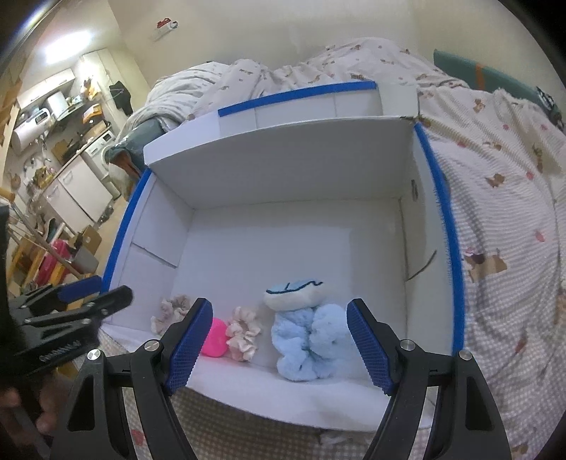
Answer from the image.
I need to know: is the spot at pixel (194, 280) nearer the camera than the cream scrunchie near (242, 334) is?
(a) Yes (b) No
(b)
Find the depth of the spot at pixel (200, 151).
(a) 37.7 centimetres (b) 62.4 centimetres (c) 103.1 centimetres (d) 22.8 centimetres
(d)
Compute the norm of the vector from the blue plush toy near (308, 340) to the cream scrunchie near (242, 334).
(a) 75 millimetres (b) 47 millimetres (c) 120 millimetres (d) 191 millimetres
(a)
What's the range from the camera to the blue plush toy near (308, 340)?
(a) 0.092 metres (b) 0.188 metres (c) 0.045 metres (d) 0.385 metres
(b)
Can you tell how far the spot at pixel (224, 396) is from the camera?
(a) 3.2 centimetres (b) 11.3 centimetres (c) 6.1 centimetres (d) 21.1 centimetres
(b)
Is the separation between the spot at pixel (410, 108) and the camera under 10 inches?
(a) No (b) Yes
(b)
